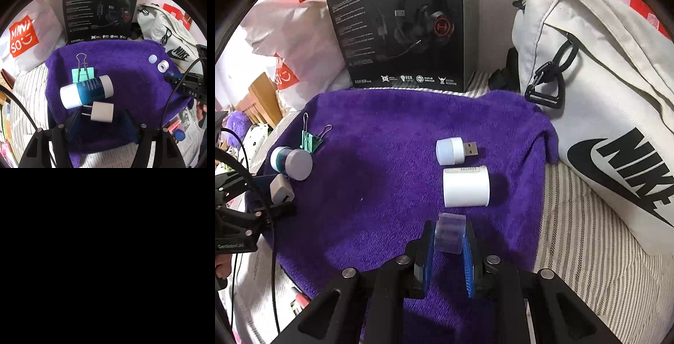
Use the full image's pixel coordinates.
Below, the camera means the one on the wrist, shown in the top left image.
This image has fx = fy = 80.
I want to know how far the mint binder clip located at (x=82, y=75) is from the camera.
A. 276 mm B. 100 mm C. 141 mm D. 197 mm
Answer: C
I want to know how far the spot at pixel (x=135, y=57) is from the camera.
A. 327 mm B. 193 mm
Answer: B
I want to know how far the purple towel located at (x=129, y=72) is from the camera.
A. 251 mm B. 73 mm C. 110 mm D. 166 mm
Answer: D
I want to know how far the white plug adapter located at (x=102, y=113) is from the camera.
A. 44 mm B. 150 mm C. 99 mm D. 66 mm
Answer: C
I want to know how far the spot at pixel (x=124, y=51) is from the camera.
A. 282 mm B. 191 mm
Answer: B
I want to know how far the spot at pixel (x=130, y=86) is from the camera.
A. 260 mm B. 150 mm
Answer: B
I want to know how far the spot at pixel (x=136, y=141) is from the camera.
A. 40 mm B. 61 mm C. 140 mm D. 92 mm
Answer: B
